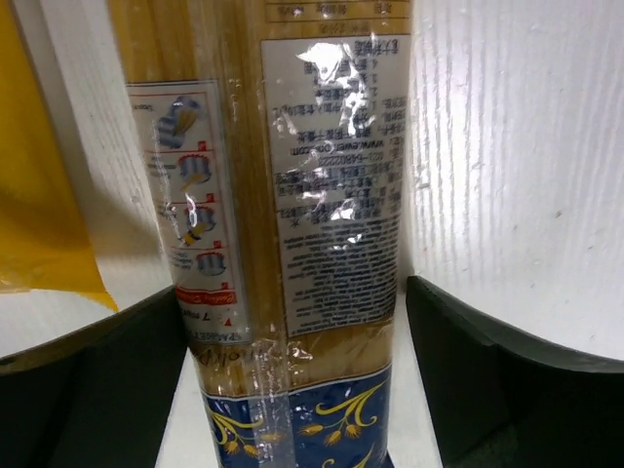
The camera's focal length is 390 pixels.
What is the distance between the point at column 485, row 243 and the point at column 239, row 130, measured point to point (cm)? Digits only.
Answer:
9.9
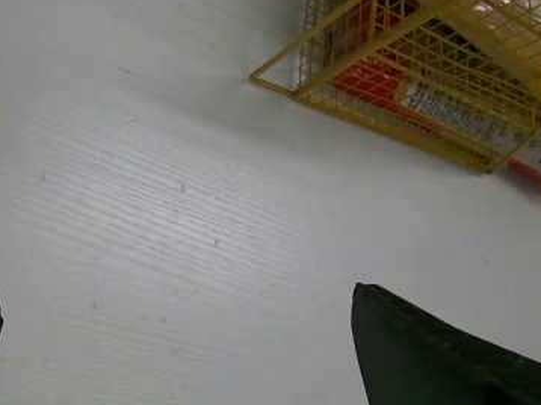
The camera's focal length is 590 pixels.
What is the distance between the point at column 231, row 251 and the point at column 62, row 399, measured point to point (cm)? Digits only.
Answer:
14.1
